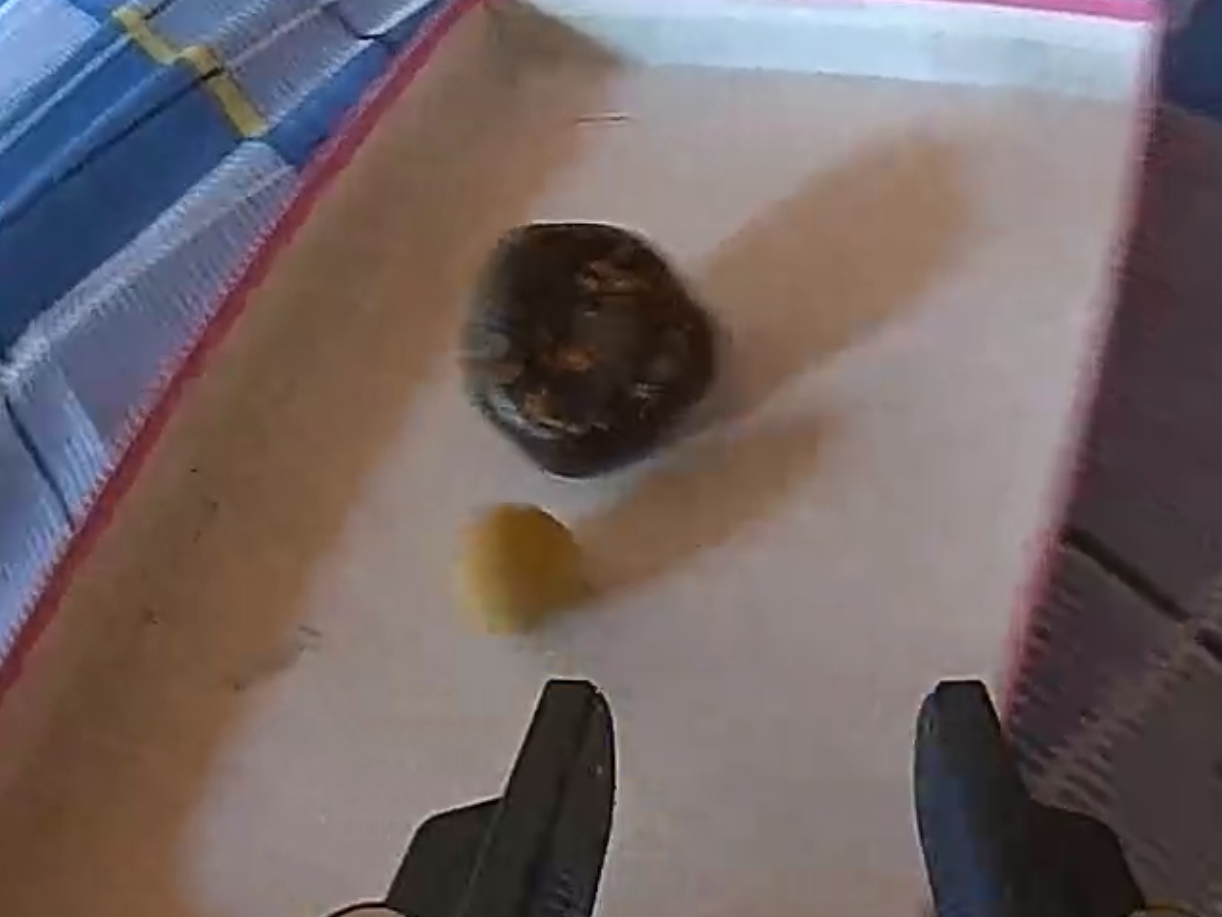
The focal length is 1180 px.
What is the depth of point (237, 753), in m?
0.210
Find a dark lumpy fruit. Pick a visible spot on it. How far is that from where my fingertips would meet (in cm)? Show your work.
Where the fingertips would meet: at (773, 723), depth ~ 12.9 cm
Dark lumpy fruit: at (590, 346), depth ~ 21.7 cm
Forward = object depth - fingertip depth = 21.7 - 12.9 = 8.8 cm
Right of the fingertips ~ -3.3 cm
Down from the fingertips ~ -4.6 cm
Straight-line distance = sqrt(forward**2 + right**2 + down**2) = sqrt(8.8**2 + (-3.3)**2 + (-4.6)**2) = 10.5 cm
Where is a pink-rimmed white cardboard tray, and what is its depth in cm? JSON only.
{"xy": [886, 182], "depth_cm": 26.0}
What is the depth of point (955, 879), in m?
0.090
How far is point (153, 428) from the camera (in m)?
0.234
